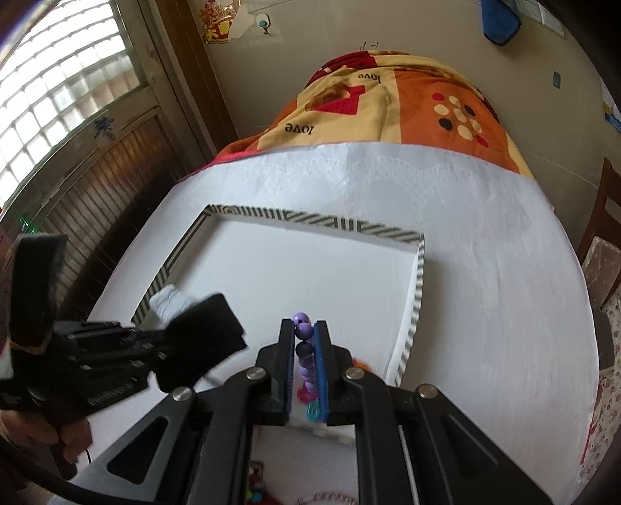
> Estimate the distance from the camera to pixel (213, 127). In cm, please. Roughly is fine. Number only.
66
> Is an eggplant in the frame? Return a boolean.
False
